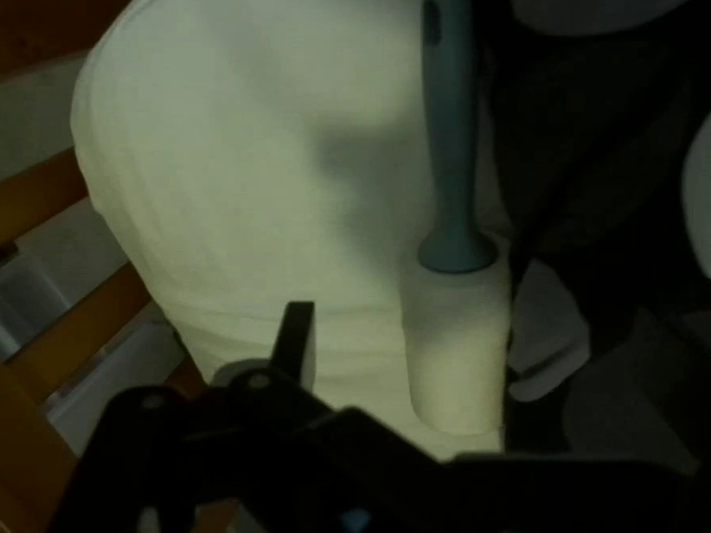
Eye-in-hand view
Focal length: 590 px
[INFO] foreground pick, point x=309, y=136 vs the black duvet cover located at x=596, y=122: the black duvet cover located at x=596, y=122
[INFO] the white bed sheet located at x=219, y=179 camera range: 368 mm
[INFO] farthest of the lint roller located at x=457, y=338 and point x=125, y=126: point x=125, y=126
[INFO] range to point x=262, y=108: 338 mm
